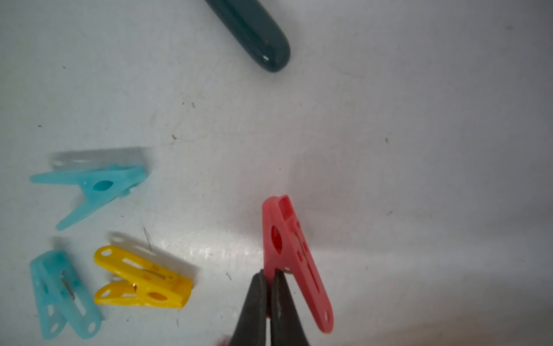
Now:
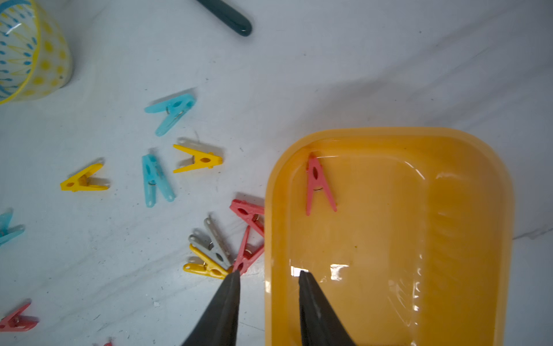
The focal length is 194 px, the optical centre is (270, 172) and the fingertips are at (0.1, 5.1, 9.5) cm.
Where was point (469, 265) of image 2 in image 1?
out of view
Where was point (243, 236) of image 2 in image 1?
out of view
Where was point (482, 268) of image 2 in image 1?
out of view
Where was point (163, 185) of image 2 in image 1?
[75, 310]
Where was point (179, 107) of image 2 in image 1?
[107, 192]
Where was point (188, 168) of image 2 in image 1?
[124, 302]
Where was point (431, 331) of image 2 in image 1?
out of view
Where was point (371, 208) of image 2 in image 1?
out of view
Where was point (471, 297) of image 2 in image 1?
out of view
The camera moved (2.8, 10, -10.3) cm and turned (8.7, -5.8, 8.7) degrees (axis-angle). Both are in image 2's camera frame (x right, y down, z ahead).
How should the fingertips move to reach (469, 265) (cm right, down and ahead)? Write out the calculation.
Match in image 1: out of view, so can't triangulate
Depth by eye ≈ 15.2 cm
Right of the camera ≈ 15.6 cm
Down from the camera ≈ 6.8 cm
Offset = (right, down, depth) - fingertips = (15.6, 6.8, 15.2) - (0.1, 5.1, 9.5) = (15.5, 1.7, 5.7) cm
Is that point where the fingertips would close? no
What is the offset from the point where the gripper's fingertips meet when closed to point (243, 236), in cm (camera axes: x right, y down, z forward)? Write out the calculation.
Match in image 1: out of view, so can't triangulate
Depth by eye ≈ 21.0 cm
Right of the camera ≈ -2.9 cm
Down from the camera ≈ 6.4 cm
Offset = (right, down, depth) - fingertips = (-2.9, 6.4, 21.0) - (0.1, 5.1, 9.5) = (-3.0, 1.3, 11.5) cm
Is that point where the fingertips would close? no
